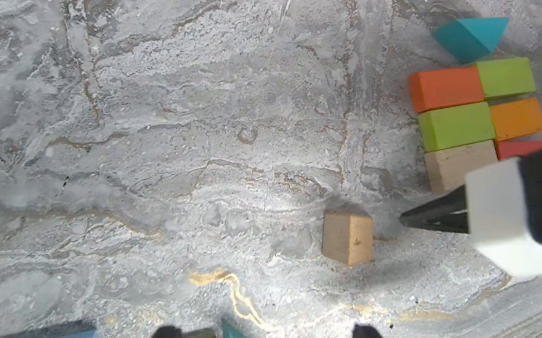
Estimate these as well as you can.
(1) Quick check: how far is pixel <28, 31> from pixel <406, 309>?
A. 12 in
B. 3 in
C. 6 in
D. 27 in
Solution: A
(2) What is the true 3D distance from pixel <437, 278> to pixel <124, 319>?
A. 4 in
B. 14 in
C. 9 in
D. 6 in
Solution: C
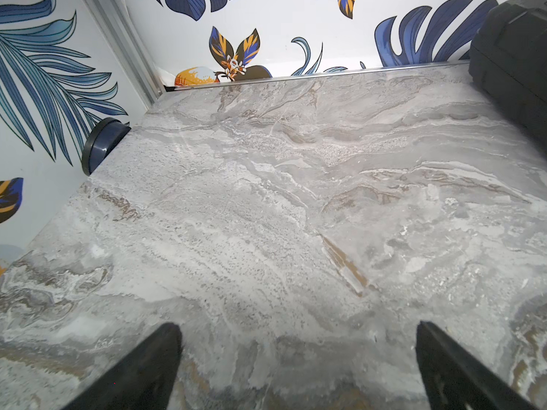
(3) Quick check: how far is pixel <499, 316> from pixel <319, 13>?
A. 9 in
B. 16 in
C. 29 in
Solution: B
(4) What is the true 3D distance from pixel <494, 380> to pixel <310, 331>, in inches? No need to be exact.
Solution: 4 in.
